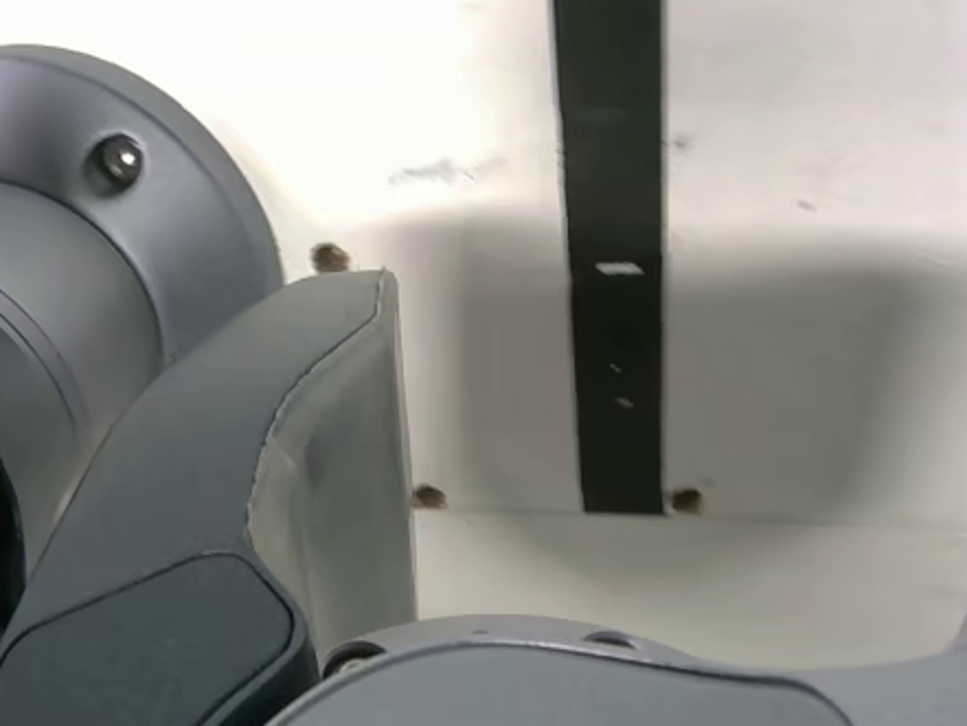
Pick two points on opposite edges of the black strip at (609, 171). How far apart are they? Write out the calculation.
Real size ≈ 1.9 cm
Edges: (565, 173), (664, 170)
Size in the image = √((664 − 565)² + (173 − 170)²) = 99 px
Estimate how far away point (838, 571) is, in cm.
21.0
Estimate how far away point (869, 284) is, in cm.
17.1
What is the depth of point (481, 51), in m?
0.163
